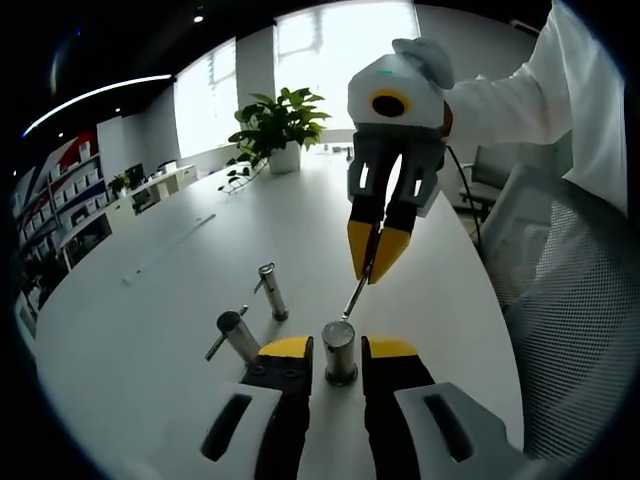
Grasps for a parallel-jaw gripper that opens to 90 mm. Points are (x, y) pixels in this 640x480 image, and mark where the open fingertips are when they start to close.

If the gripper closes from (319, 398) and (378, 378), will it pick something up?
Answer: No

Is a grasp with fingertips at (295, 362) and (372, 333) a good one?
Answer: Yes

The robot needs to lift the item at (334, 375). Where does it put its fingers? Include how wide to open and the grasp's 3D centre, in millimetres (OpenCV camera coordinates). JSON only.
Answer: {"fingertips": [[312, 361], [367, 350]], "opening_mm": 40, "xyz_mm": [4, 78, 135]}

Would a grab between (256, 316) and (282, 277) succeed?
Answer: Yes

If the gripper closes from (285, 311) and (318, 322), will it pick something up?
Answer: No

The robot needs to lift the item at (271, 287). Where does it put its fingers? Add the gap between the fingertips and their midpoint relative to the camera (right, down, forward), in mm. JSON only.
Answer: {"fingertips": [[259, 290], [286, 299]], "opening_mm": 32, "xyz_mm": [-59, 48, 192]}

